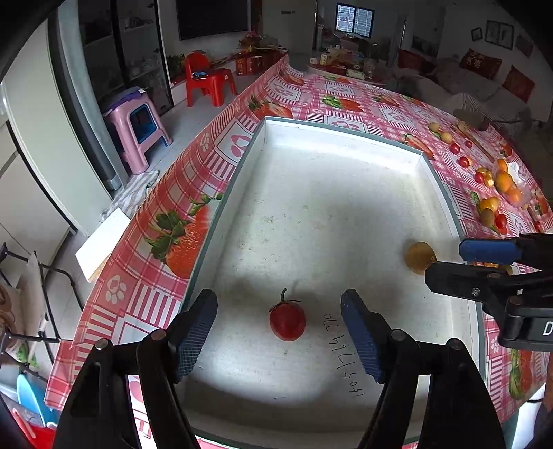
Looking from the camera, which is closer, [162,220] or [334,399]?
[334,399]

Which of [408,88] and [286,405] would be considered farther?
[408,88]

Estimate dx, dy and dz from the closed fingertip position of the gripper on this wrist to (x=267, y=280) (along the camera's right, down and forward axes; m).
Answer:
(-0.008, -0.004, 0.017)

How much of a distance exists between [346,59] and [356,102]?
163.2cm

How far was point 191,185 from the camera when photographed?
17.2 centimetres

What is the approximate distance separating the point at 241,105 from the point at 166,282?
0.239 m

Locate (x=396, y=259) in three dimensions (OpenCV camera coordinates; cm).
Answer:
(9.9, 2.0, 16.0)

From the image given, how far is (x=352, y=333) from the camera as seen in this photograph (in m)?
0.094

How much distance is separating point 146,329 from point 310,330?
11.1 centimetres

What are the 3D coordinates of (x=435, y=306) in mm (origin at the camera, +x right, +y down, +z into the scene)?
(132, 59, 137)

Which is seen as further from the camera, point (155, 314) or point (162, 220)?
point (162, 220)

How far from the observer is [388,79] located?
2637 mm

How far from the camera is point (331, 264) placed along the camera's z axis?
0.512ft

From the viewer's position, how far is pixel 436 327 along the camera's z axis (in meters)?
0.126

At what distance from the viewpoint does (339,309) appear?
13.6 centimetres

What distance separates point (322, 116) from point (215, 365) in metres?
0.369

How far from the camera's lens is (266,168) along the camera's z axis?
219mm

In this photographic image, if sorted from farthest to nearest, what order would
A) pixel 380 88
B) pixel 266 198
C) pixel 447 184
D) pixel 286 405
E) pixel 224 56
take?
pixel 224 56, pixel 380 88, pixel 447 184, pixel 266 198, pixel 286 405

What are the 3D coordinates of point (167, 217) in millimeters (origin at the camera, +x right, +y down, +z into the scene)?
(-85, -15, 148)

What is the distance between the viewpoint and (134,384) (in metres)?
0.091

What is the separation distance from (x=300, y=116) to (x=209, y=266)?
0.288m

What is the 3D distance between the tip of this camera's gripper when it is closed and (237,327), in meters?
0.036

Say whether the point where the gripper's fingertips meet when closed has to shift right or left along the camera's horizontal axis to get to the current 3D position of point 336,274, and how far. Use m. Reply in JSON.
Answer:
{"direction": "right", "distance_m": 0.043}

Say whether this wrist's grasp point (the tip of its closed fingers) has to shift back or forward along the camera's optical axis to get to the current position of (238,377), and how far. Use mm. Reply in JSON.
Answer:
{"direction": "back", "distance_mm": 21}

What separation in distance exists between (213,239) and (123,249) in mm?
62

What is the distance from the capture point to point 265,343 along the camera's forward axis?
0.403 ft

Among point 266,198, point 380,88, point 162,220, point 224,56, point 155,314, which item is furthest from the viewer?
point 224,56
